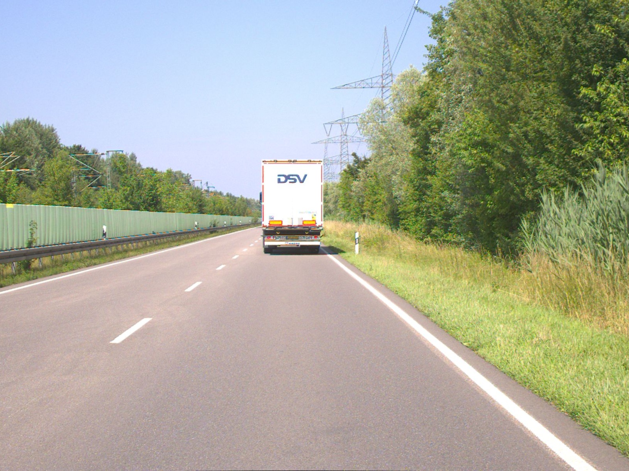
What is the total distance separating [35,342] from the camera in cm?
1615

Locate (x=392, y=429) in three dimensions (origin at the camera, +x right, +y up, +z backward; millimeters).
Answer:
(550, -1372, -9558)

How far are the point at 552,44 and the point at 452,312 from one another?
19166 millimetres

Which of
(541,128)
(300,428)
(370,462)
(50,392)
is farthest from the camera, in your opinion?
(541,128)

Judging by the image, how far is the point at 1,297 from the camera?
25.7 metres

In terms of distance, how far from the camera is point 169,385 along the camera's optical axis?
39.9ft

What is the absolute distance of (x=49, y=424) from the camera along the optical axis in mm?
9780

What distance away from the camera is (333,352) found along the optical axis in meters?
15.0

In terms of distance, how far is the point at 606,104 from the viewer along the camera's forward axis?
31359mm

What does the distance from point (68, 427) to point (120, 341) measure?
662 centimetres

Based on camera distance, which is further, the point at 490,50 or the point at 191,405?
the point at 490,50

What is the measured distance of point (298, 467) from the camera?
322 inches

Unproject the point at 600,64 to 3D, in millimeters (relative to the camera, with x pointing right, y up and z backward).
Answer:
(6780, 4038, -31977)

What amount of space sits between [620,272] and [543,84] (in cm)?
2047

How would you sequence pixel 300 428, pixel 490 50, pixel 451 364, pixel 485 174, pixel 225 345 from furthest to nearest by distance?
pixel 485 174 > pixel 490 50 > pixel 225 345 > pixel 451 364 > pixel 300 428

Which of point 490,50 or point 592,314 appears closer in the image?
point 592,314

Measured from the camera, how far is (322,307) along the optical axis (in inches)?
862

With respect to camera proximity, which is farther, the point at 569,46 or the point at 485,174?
the point at 485,174

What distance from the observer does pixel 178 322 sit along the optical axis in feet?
62.7

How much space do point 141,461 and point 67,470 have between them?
465 mm

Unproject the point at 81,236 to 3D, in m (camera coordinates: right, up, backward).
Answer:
(-7.86, -0.03, -45.34)

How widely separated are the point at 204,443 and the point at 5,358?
610 centimetres

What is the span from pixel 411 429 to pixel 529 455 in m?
1.26
